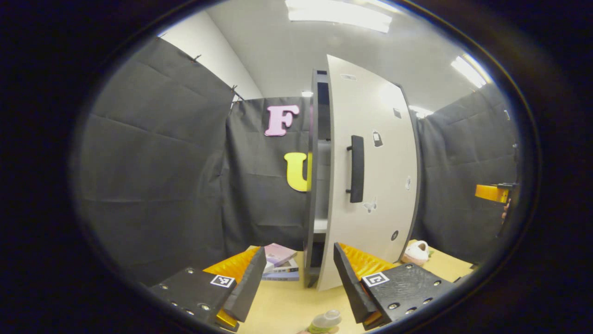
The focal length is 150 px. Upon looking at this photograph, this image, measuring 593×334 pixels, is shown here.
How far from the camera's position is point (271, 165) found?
1.151m

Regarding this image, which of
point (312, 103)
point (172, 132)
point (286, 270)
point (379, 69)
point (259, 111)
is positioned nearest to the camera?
point (312, 103)

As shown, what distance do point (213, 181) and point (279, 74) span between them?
8.854ft

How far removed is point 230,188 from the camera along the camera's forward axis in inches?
42.83

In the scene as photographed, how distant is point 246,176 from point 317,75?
93.3 centimetres

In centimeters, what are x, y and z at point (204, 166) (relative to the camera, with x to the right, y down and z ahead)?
(-66.5, -2.0, 92.9)

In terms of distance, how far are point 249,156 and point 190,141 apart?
50.3 cm

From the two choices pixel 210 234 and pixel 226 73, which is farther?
pixel 226 73

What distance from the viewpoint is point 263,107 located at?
1.321m

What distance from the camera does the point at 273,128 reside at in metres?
1.262

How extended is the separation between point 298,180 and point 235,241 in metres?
0.774

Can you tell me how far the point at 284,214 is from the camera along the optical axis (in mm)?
1031

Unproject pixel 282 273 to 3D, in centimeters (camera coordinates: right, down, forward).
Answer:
(-5.8, 53.6, 50.6)

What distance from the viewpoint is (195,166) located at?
84.4 centimetres

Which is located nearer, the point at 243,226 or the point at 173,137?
the point at 173,137

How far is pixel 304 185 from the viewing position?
1100 mm

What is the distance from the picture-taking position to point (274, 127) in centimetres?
126.4
